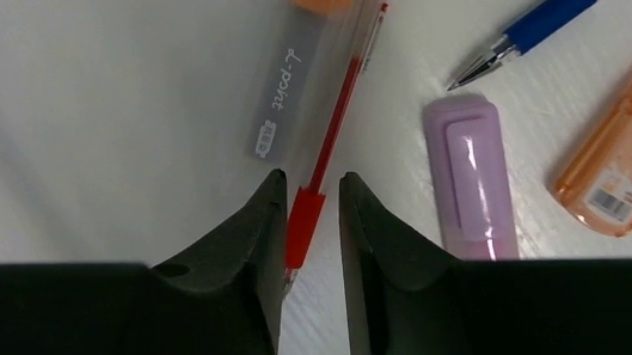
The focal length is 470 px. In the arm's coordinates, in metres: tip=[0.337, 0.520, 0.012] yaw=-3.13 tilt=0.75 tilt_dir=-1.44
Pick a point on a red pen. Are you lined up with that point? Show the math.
Red pen: at (308, 201)
Spot straight below the gripper: (319, 166)
Gap right in the picture ≈ -0.004 m
Gap up in the picture ≈ -0.013 m
Picture right, in the arm's axes = (cos(yaw), sin(yaw)) = (cos(-3.13), sin(-3.13)) = (-1.000, -0.012)
Picture up, in the arm's axes = (-sin(yaw), cos(yaw)) = (0.012, -1.000)
Move = gap right · picture right + gap up · picture up = -0.004 · (-1.000, -0.012) + (-0.013) · (0.012, -1.000) = (0.004, 0.013) m
New position = tip + move = (0.337, 0.520) + (0.004, 0.013) = (0.341, 0.533) m
Length of the move = √(0.004² + 0.013²) = 0.014 m
Lined up (within 0.02 m)? 0.014 < 0.02, so yes
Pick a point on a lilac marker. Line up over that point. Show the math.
Lilac marker: at (462, 130)
Spot straight below the gripper: (319, 166)
Gap right in the picture ≈ 0.047 m
Gap up in the picture ≈ 0.014 m
Picture right, in the arm's axes = (cos(yaw), sin(yaw)) = (cos(-3.13), sin(-3.13)) = (-1.000, -0.012)
Picture up, in the arm's axes = (-sin(yaw), cos(yaw)) = (0.012, -1.000)
Move = gap right · picture right + gap up · picture up = 0.047 · (-1.000, -0.012) + 0.014 · (0.012, -1.000) = (-0.047, -0.015) m
New position = tip + move = (0.337, 0.520) + (-0.047, -0.015) = (0.290, 0.505) m
Length of the move = √((-0.047)² + (-0.015)²) = 0.049 m
Lined up before the move (within 0.02 m)? 0.049 ≥ 0.02, so no
